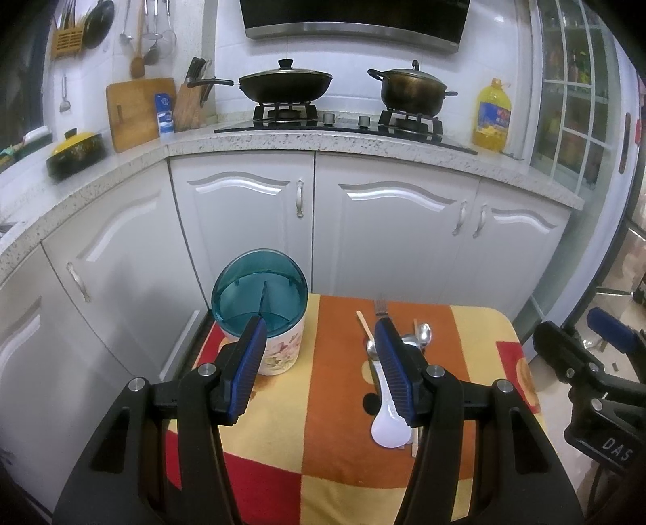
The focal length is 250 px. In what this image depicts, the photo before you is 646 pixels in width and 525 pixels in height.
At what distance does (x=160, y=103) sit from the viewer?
69.4cm

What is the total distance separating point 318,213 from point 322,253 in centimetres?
13.4

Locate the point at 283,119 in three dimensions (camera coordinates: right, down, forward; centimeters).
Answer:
(-12.3, -49.8, 74.5)

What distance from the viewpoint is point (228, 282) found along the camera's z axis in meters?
0.317

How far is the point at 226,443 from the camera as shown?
0.244m

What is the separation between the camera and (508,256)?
66.1 cm

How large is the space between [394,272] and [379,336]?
0.682 m

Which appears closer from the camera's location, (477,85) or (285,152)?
(285,152)

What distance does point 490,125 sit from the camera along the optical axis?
0.750 meters

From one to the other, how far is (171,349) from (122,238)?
45.1cm

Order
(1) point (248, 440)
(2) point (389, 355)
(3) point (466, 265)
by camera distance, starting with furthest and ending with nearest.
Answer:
(3) point (466, 265) → (1) point (248, 440) → (2) point (389, 355)

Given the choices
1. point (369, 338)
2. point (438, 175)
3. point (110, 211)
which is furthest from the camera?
point (438, 175)

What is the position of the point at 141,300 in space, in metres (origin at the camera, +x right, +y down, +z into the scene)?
(-0.513, 0.105, 0.582)

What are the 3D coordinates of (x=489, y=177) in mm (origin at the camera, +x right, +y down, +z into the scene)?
(445, -228, 509)

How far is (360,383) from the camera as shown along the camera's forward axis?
0.330 meters

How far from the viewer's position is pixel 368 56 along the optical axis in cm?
79.1

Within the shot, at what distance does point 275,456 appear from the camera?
239 millimetres

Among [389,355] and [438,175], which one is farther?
[438,175]

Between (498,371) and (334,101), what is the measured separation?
1.140m

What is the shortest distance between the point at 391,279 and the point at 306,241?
296mm

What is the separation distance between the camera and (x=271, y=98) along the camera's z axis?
67.8cm

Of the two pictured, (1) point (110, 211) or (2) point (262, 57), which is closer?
(1) point (110, 211)

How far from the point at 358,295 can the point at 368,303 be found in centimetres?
38.2
